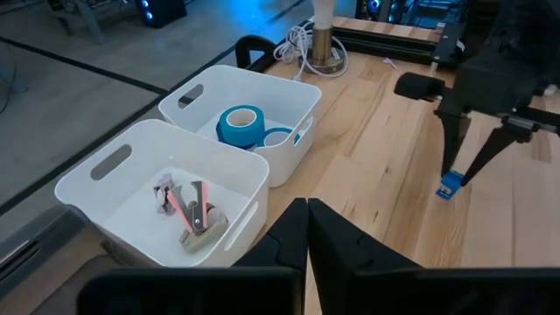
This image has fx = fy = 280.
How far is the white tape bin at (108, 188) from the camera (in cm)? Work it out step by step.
Real size ~ 21.1 cm
Opposite edges: (79, 164), (260, 228)
Apparent size = sqrt((260 - 79)**2 + (228 - 164)**2) = 192 px
Depth = focal length * real size / apparent size = 280 * 21.1 / 192 = 30.8 cm
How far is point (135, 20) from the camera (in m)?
3.34
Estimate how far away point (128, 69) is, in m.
2.46
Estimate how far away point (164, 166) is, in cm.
39.8
